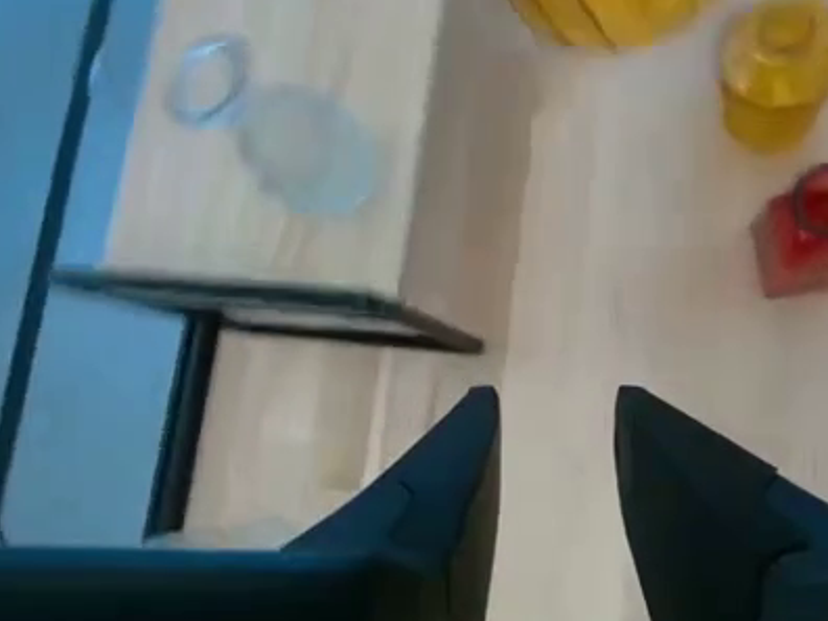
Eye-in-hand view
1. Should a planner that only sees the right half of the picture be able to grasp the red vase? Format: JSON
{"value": "yes"}
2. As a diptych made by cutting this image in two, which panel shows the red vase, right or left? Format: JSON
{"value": "right"}
